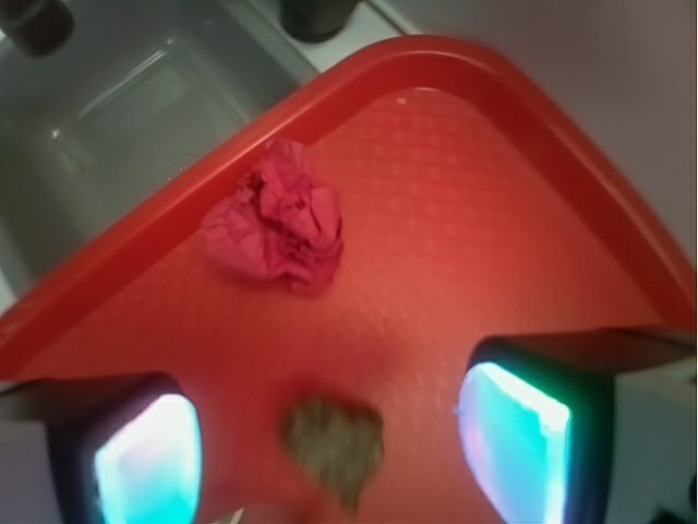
required jaw opening for the rock:
3.1 cm
the rock z distance from camera:
10.7 cm
